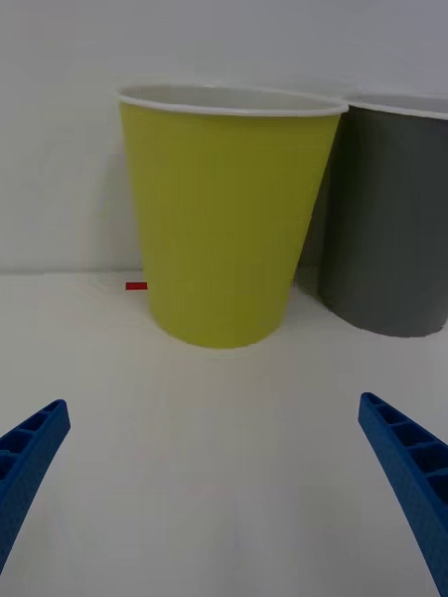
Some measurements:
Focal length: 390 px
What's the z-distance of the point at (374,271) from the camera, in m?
It's 0.41 m away.
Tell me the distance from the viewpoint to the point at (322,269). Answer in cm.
I'd estimate 49 cm.
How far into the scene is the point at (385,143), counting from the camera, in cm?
It's about 34 cm away.
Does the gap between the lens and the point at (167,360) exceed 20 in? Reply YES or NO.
NO
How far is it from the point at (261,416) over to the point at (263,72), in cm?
Just about 37 cm.
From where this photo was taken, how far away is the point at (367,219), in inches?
About 15 in.
